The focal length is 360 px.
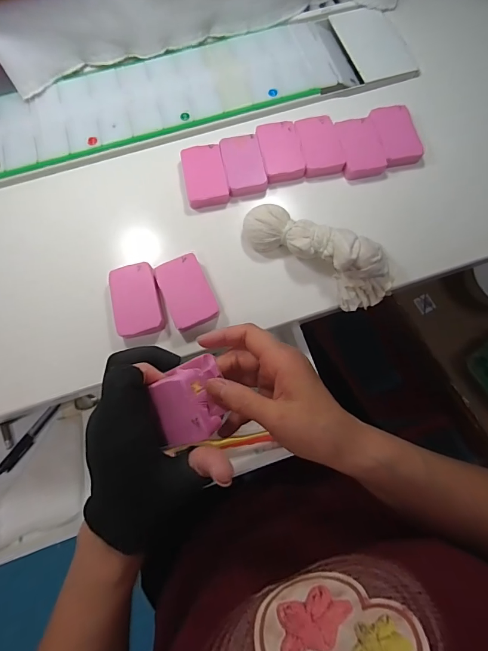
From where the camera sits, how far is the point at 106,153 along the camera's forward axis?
15.61 inches

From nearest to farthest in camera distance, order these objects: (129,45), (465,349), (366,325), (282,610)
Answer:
1. (282,610)
2. (129,45)
3. (465,349)
4. (366,325)

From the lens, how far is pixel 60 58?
1.309ft

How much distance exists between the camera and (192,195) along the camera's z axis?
37.5 cm

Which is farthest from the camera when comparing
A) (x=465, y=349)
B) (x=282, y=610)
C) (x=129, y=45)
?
(x=465, y=349)

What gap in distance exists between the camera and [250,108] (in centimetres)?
40.2

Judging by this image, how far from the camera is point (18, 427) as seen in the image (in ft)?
1.51

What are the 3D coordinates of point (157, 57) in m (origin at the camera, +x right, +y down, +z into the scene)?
(-0.114, -0.360, 0.420)

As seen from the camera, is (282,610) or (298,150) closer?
(282,610)

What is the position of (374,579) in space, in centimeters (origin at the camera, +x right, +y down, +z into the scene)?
(7.8, 14.6, 24.1)

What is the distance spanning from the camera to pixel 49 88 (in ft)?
1.32

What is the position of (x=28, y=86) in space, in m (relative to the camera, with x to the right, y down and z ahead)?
(-0.266, -0.299, 0.395)

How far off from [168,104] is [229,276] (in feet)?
0.77

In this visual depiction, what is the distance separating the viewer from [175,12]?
38.3 centimetres

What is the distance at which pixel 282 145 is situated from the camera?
38.5cm

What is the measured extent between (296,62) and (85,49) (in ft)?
0.90

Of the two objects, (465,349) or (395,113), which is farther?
(465,349)

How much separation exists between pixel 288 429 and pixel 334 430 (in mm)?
31

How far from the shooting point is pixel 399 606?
0.719ft

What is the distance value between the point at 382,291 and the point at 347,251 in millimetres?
61

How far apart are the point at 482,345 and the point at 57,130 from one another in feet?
2.31

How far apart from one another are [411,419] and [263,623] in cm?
57.0

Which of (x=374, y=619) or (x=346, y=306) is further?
(x=346, y=306)
